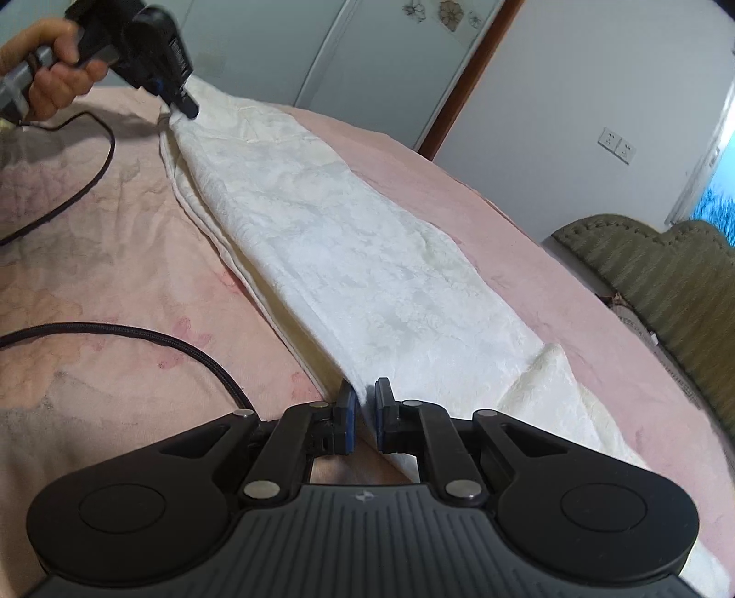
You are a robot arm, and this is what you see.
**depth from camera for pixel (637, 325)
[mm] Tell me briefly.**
I'd estimate 1041 millimeters.

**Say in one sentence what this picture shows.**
A black gripper holds one end of a folded white cloth on a bed while another hand-held gripper holds the cloth farther away.

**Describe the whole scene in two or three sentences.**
A white cloth is stretched across a bed with pink, partly floral bedding, with a black gripper at the near end and a second one, held by a hand, at the far end. Behind the bed are pale sliding panels and a plain wall with electrical outlets. A tufted, olive-coloured headboard stands on the right.

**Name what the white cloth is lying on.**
Pink bedding

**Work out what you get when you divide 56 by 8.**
7

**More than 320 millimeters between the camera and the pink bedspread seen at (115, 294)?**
no

